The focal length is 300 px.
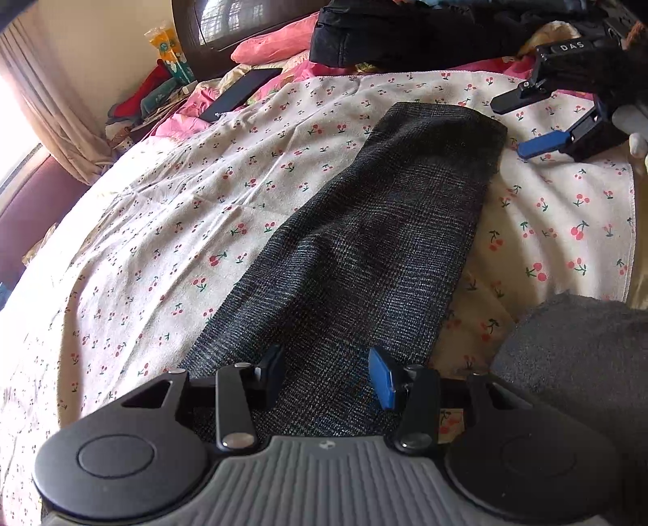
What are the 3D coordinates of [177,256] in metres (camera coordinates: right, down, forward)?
(-0.159, -0.026, 0.297)

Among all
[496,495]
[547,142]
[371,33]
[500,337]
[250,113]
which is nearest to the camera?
[496,495]

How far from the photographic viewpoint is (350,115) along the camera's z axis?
0.328 meters

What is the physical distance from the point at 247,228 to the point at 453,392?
0.242m

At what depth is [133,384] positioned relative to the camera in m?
0.210

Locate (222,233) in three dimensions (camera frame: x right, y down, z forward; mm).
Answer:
(-101, -47, 282)

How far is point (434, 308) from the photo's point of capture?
0.564ft

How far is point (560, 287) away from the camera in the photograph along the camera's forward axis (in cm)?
17.2

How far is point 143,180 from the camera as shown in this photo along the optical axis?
0.488 m

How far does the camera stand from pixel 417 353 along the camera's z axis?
15.7 centimetres

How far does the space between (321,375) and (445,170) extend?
0.198 metres

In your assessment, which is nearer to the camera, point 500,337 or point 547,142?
point 500,337

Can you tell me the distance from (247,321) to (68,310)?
1.111 feet

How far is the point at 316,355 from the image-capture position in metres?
0.165

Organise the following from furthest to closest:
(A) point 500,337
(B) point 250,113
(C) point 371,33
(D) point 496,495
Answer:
(B) point 250,113, (C) point 371,33, (A) point 500,337, (D) point 496,495

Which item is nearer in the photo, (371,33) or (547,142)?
(547,142)

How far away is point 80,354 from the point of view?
0.270 m

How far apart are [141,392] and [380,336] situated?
129mm

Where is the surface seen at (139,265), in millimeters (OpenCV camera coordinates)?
(-221, -18, 311)

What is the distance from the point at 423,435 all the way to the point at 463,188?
21.6 cm

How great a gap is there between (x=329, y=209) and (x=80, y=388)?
12.94 inches

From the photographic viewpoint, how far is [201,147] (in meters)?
0.473

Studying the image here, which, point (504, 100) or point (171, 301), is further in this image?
point (171, 301)
